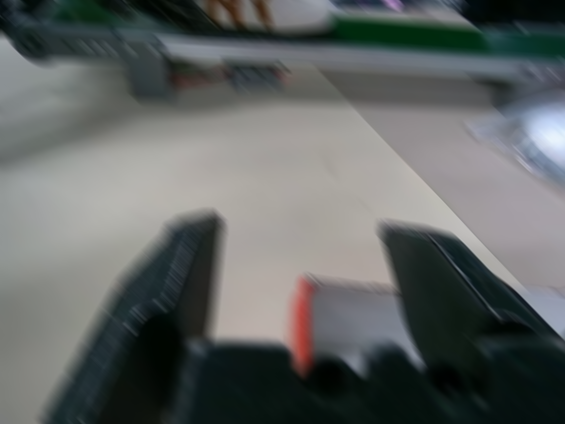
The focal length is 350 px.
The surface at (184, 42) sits three hundred twenty-five millimetres from the camera.
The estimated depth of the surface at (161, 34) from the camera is three hundred twenty-three millimetres.
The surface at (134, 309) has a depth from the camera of sixty millimetres.
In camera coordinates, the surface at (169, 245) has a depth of seventy-four millimetres.
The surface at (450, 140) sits three hundred ninety-two millimetres from the camera.
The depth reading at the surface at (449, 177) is three hundred forty-nine millimetres.
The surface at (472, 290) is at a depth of sixty-five millimetres.
